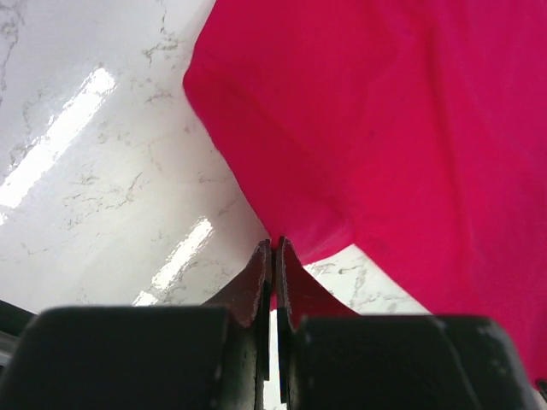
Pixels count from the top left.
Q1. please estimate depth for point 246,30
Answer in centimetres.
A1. 24.0 cm

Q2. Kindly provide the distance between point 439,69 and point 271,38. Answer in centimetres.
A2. 16.7 cm

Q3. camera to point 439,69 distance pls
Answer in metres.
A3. 0.309 m

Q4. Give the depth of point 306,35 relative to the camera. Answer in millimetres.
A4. 256 mm

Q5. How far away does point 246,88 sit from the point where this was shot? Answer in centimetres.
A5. 25.4 cm

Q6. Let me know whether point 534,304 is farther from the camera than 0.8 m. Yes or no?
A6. no

